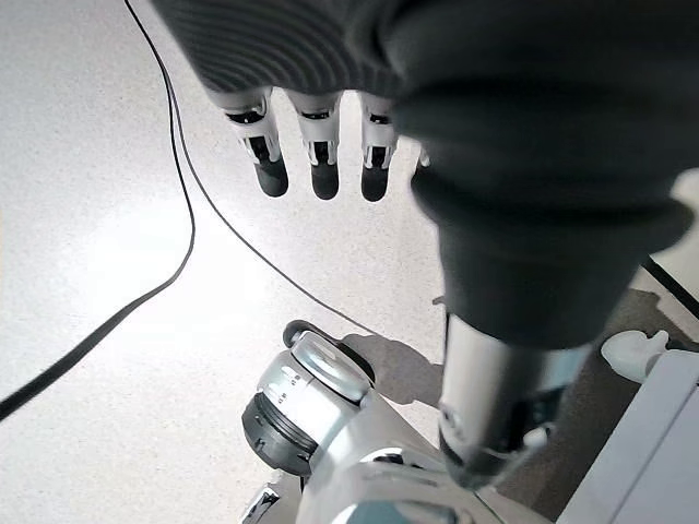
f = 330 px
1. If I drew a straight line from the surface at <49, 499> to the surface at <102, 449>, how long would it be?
roughly 11.2 cm
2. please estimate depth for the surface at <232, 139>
It's 63.5 cm away.
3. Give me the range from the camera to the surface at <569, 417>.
The camera is 65.0 cm from the surface at <569, 417>.
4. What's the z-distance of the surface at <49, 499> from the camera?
Somewhere near 55.4 cm.
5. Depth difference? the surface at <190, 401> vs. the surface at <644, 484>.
Something like 12.9 cm.
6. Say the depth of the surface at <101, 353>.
Approximately 58.3 cm.
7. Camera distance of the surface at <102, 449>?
It's about 56.9 cm away.
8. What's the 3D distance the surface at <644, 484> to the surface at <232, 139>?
Around 85.2 cm.
